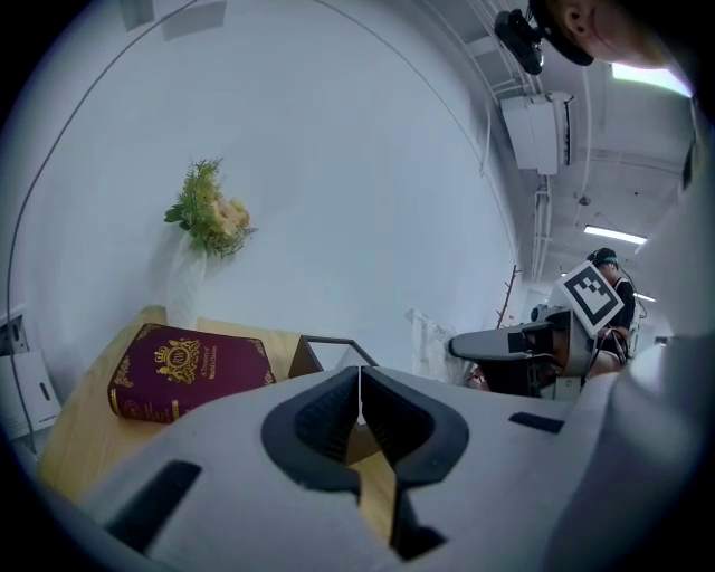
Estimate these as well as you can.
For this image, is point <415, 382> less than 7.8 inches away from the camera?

Yes

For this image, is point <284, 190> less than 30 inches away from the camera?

Yes

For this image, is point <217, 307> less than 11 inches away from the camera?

No

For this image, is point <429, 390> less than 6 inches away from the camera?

Yes

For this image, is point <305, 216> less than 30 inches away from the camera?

Yes

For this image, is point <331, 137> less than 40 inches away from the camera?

Yes

